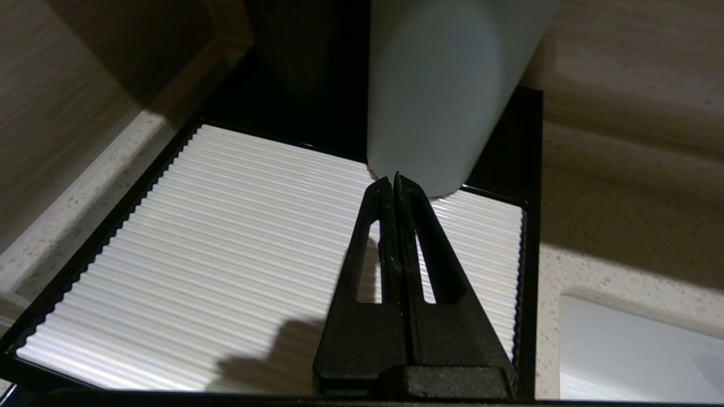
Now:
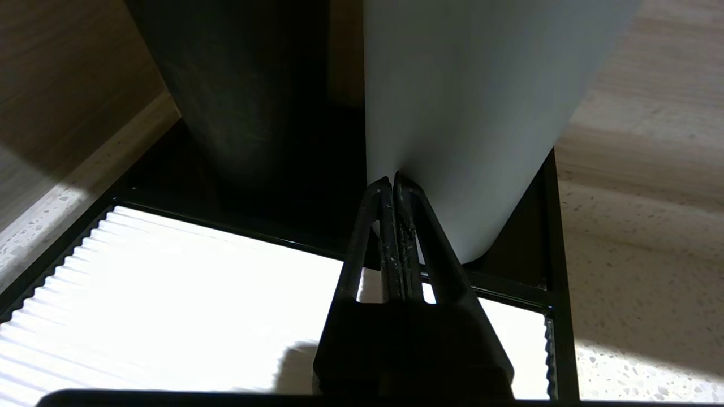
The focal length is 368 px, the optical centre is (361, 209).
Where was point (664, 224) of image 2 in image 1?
[628, 160]
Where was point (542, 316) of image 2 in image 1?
[519, 208]
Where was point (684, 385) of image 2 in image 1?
[623, 276]
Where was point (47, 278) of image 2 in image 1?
[165, 172]
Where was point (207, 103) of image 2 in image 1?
[288, 43]
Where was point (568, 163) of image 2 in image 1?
[554, 108]
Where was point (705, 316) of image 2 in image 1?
[648, 232]
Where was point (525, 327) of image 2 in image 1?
[507, 214]
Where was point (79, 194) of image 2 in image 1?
[160, 119]
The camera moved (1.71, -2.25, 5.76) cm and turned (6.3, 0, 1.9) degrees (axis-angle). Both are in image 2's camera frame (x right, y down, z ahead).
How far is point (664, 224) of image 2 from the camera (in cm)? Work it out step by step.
In image 1: (628, 160)
Lens distortion: small
With the camera's turn undone = (628, 160) rotated by (-6.3, 0, -1.9) degrees = (624, 192)
Disparity in x = 624 − 664 = -40 px
Pixels from centre = 624 − 361 = 263 px
Depth = (focal length × move right − pixels from centre × move ahead) ÷ disparity = (368 × 1.71 − 263 × 5.76) ÷ (-40) = (629.28 − 1514.88) ÷ (-40) = -885.6 ÷ (-40) = 22.1 cm
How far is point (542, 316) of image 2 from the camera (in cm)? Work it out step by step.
In image 1: (519, 208)
Lens distortion: small
With the camera's turn undone = (519, 208) rotated by (-6.3, 0, -1.9) degrees = (520, 243)
Disparity in y = 243 − 316 = -73 px
Pixels from centre = 243 − 209 = 34 px
Depth = (focal length × move down − pixels from centre × move ahead) ÷ disparity = (368 × (-2.25) − 34 × 5.76) ÷ (-73) = (-828 − 195.84) ÷ (-73) = -1023.84 ÷ (-73) = 14.0 cm
